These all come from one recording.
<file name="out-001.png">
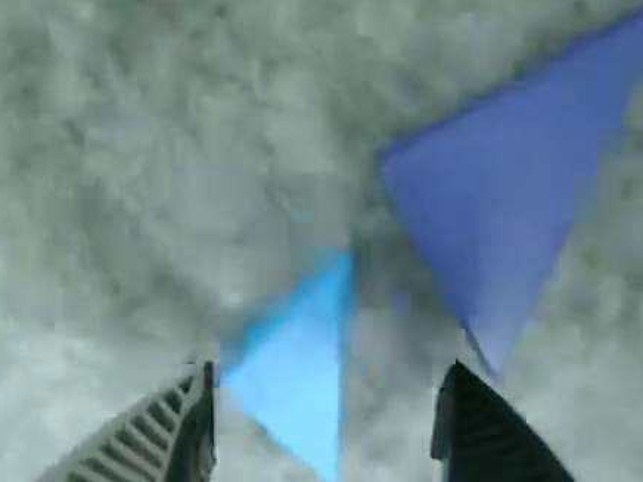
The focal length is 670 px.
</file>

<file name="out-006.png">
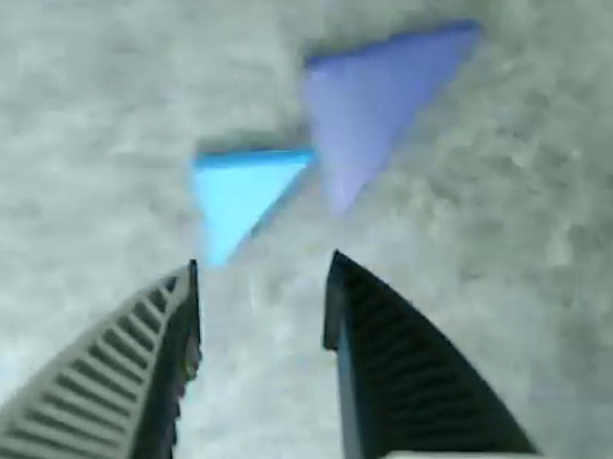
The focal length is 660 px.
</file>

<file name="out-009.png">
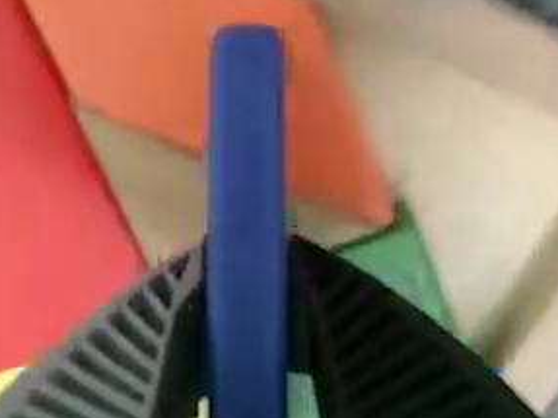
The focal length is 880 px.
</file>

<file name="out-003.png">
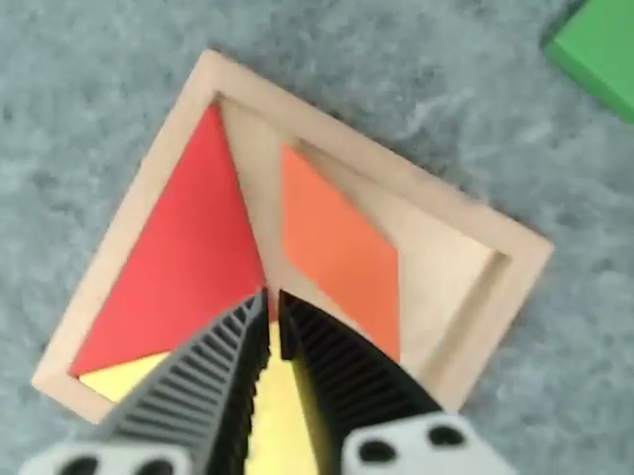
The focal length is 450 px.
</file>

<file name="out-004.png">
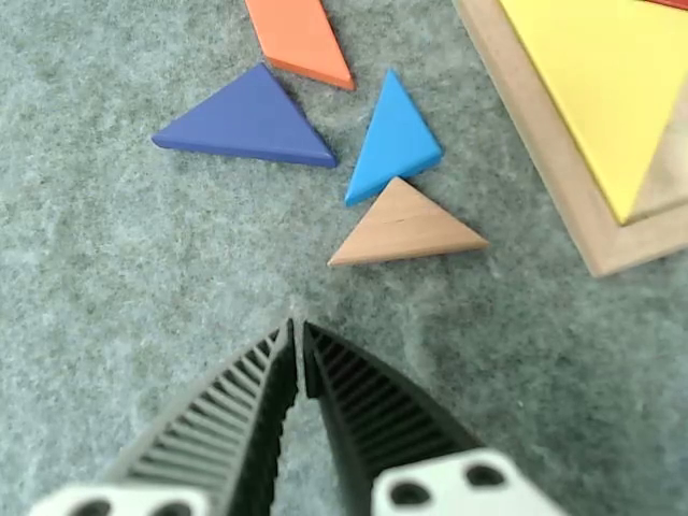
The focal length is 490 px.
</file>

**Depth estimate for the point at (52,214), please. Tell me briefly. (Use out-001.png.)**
About 11.0 cm from the camera.

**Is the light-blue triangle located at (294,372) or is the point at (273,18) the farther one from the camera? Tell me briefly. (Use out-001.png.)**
the light-blue triangle located at (294,372)

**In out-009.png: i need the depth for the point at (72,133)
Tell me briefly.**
The point at (72,133) sits about 11.4 cm away.

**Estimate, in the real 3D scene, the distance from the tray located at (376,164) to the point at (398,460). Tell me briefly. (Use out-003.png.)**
Just about 7.8 cm.

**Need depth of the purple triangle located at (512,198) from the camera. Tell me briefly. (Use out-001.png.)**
Looks like 11.9 cm.

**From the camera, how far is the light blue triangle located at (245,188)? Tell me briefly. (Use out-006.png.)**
The camera is 17.4 cm from the light blue triangle located at (245,188).

